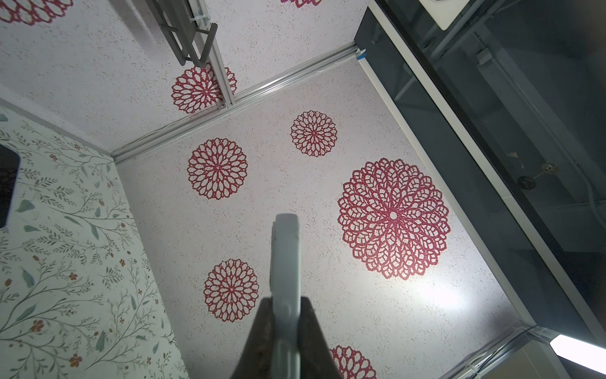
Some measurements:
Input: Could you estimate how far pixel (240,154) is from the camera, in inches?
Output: Approximately 29.9 in.
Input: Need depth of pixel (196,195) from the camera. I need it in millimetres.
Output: 726 mm or so.
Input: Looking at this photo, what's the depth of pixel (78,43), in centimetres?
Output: Maybe 41.9 cm.
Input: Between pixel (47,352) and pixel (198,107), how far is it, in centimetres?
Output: 64.7 cm
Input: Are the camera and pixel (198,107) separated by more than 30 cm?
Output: Yes
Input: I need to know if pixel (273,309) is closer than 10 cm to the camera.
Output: Yes
